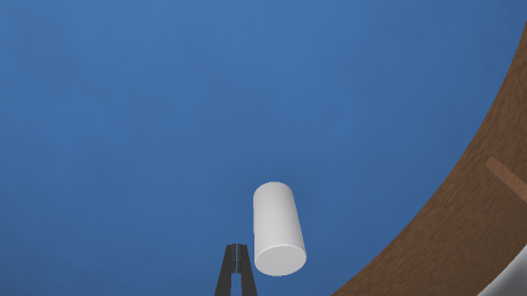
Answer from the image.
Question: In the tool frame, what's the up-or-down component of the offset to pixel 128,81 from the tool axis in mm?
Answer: up by 94

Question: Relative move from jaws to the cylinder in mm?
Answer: right by 24; up by 1; forward by 19

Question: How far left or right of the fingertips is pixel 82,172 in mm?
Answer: left by 141

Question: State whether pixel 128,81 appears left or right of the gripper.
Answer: left

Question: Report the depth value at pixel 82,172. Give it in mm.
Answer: 203

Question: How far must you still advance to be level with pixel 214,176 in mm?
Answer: 71

